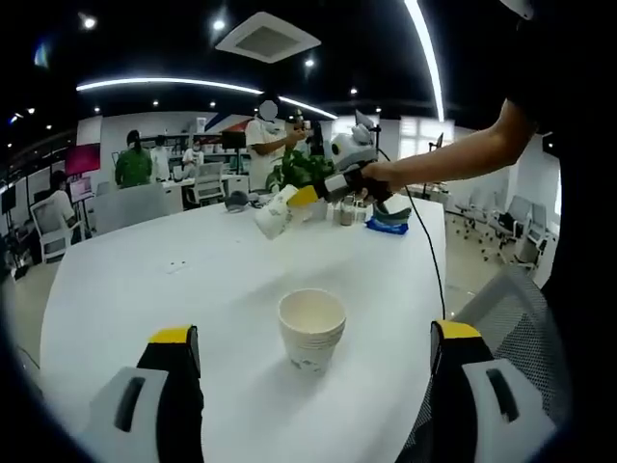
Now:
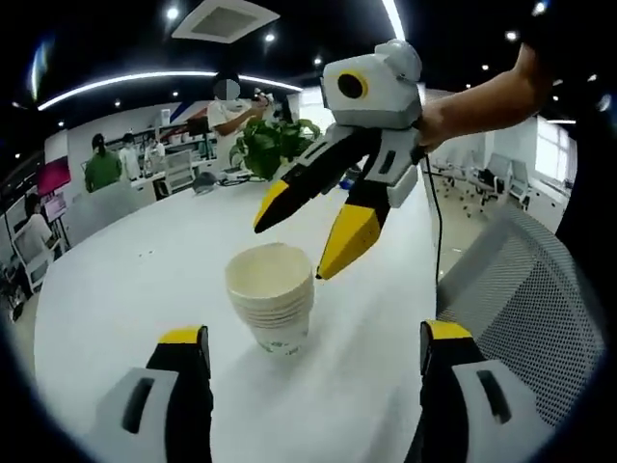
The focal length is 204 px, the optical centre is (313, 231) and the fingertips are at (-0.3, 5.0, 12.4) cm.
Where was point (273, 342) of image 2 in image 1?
[304, 361]
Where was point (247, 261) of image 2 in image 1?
[297, 299]
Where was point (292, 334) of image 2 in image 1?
[321, 356]
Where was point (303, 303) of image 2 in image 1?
[334, 335]
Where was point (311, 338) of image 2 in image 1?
[333, 360]
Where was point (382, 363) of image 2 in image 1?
[387, 384]
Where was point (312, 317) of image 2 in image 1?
[337, 345]
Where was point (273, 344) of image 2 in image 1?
[303, 362]
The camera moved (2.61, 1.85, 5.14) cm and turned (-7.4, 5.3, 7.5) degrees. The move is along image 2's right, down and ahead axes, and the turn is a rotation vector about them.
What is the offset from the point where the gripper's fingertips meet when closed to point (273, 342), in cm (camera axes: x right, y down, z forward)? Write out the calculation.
In image 1: (304, 361)
Lens distortion: too large to triangulate
Estimated depth ≈ 16.1 cm
Right of the camera ≈ -3.6 cm
Down from the camera ≈ 10.0 cm
Offset = (right, down, depth) - fingertips = (-3.6, 10.0, 16.1) - (-0.3, 5.0, 12.4) = (-3.3, 5.0, 3.7) cm
Between the fingers? no
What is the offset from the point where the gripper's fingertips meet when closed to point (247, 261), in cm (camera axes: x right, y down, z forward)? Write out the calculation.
In image 1: (297, 299)
Lens distortion: too large to triangulate
Estimated depth ≈ 16.7 cm
Right of the camera ≈ -5.7 cm
Down from the camera ≈ 2.6 cm
Offset = (right, down, depth) - fingertips = (-5.7, 2.6, 16.7) - (-0.3, 5.0, 12.4) = (-5.4, -2.4, 4.3) cm
Between the fingers? no
